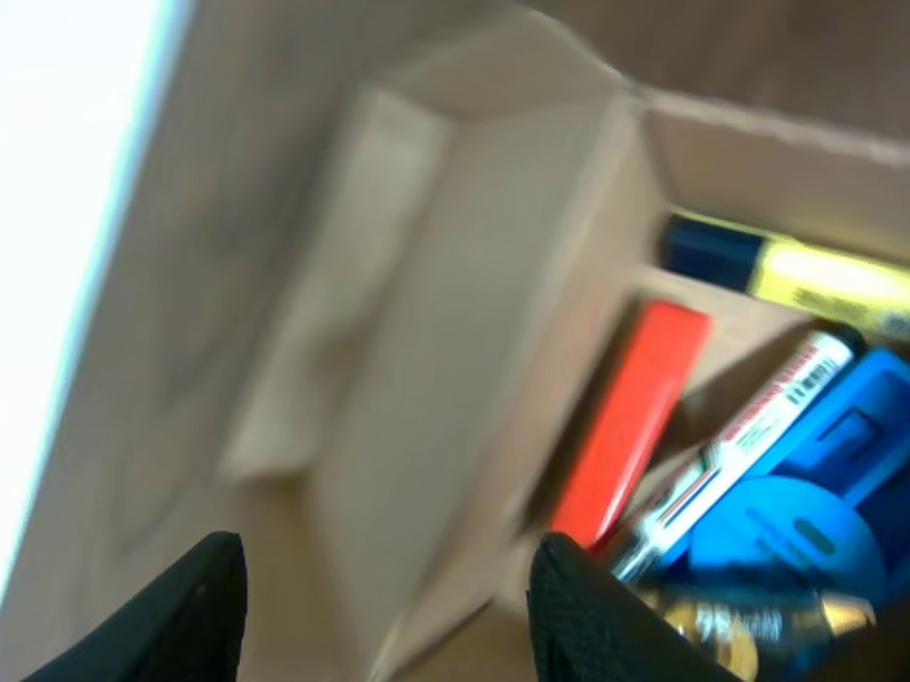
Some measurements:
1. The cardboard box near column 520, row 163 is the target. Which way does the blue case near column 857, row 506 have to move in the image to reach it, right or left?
left
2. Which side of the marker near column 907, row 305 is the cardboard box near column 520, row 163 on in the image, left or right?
left
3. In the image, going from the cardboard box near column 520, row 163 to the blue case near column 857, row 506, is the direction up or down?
down
